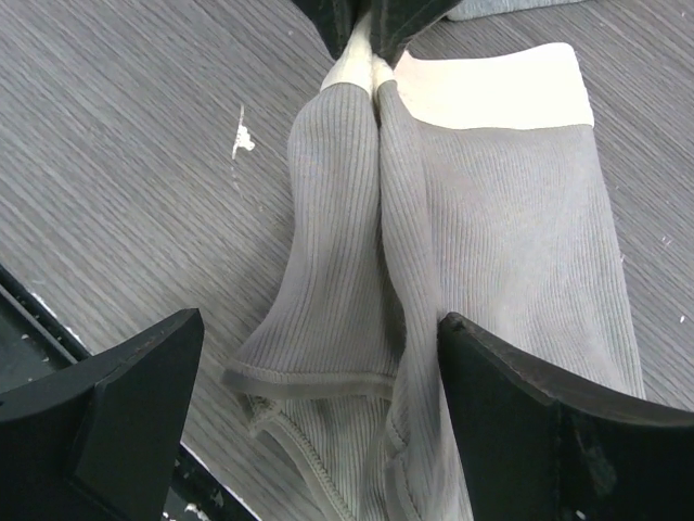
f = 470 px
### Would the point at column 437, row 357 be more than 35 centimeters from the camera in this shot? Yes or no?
No

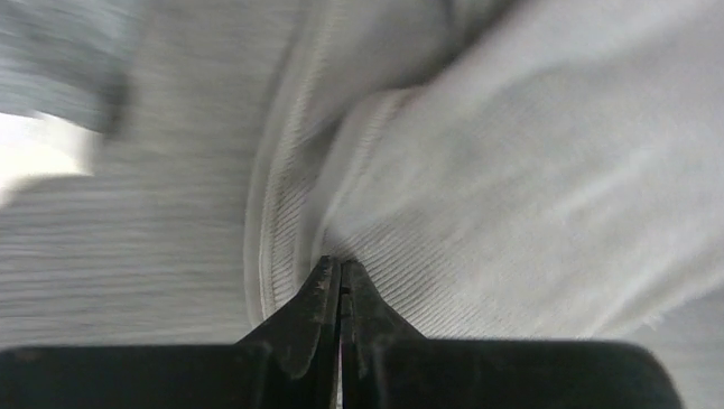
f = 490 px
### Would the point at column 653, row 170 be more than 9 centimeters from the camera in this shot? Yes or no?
Yes

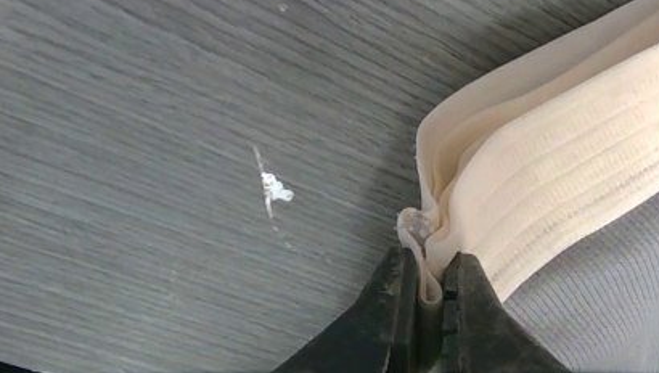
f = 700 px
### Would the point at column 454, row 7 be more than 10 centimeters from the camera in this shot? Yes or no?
Yes

